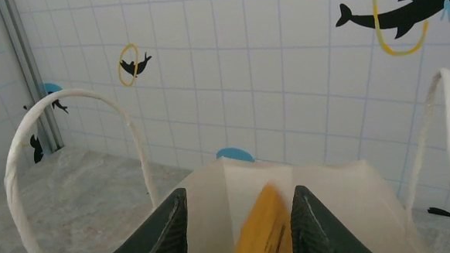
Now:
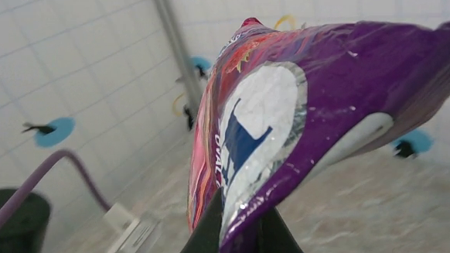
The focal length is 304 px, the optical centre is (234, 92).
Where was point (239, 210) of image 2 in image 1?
moved
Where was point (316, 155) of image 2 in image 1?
out of view
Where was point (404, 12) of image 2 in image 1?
[220, 45]
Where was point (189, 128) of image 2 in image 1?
[35, 162]
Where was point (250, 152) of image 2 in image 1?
moved
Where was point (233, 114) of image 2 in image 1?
out of view
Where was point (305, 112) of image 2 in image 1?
moved
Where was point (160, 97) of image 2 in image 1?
out of view
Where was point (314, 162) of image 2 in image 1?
out of view
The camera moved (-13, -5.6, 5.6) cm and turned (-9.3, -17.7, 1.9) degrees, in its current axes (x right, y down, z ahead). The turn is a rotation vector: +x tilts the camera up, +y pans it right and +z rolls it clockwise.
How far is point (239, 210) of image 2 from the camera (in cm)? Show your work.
In image 1: it moved, so can't triangulate
Depth: about 6.9 cm
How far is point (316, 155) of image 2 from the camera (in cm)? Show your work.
In image 1: out of view, so can't triangulate
Depth: about 6.3 cm
